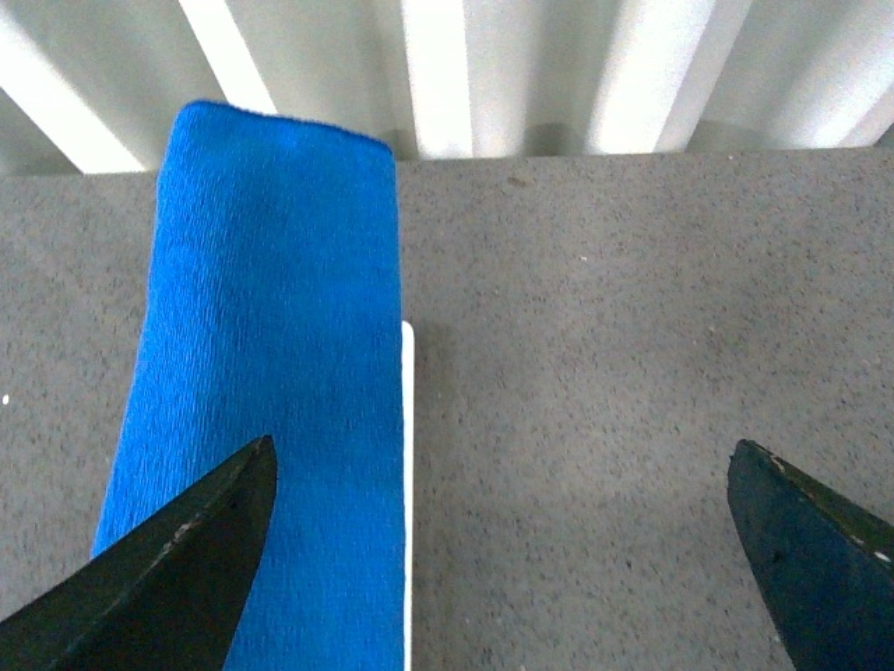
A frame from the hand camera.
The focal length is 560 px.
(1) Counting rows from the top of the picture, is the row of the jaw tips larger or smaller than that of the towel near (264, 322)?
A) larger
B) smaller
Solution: A
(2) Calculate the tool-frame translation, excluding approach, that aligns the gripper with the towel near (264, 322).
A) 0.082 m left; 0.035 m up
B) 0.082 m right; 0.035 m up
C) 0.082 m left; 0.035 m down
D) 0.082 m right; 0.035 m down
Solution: C
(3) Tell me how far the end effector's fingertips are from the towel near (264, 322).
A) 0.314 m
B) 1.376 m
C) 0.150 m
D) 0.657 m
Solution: C
